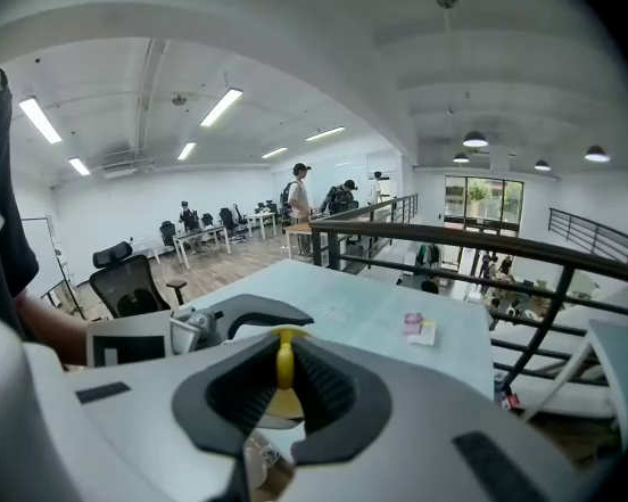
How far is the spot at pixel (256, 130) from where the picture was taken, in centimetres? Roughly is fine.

436 centimetres

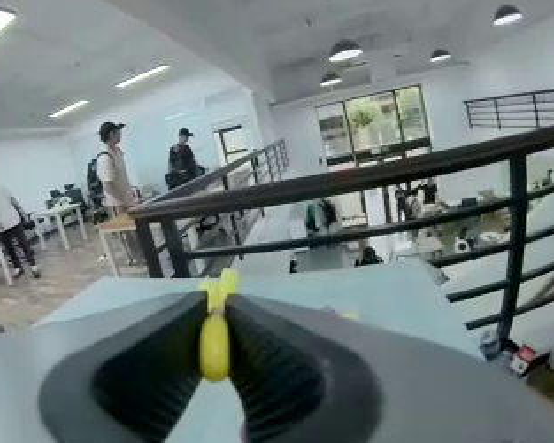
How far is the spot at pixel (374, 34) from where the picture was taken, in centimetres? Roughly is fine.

561 centimetres

